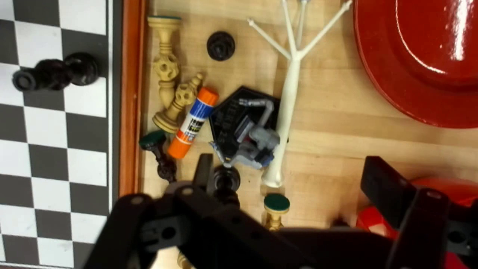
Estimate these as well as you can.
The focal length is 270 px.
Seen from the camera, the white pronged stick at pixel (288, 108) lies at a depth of 26.2 cm.
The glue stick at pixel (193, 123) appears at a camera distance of 27.6 cm.
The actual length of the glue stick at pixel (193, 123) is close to 8.2 cm.
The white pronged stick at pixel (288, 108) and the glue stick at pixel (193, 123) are 9.5 cm apart.
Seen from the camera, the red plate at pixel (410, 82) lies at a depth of 27.5 cm.
